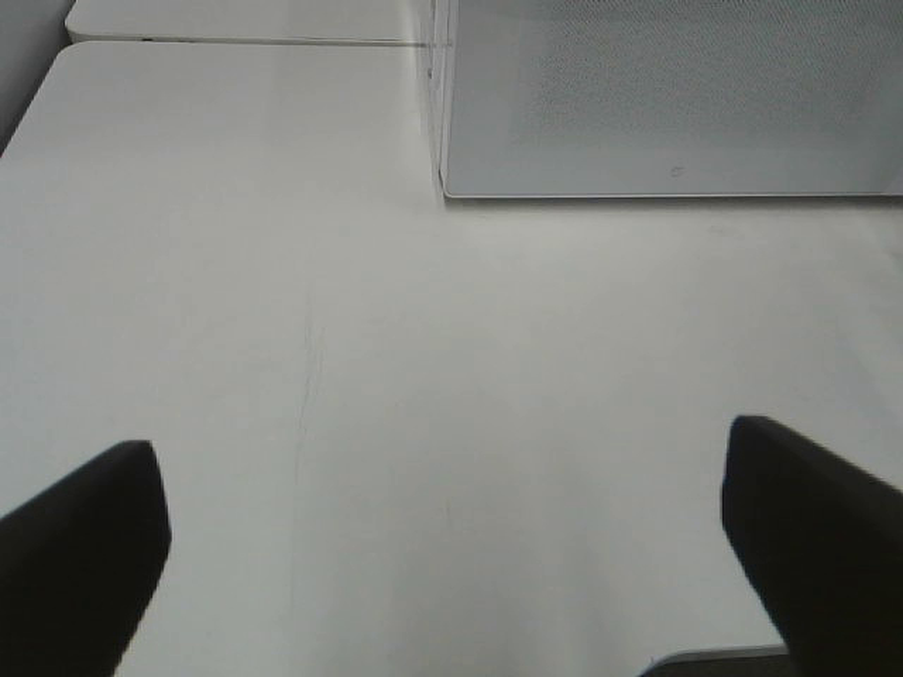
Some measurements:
Compute the lateral displacement of the microwave seen at (562, 98) from the center of the fingertips. Answer in centimetres. Answer in JSON. Use signs: + is right.
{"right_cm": 8.3}
what is distance of the microwave seen at (562, 98) to the camera
Answer in centimetres. Answer in JSON.
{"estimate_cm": 47.7}
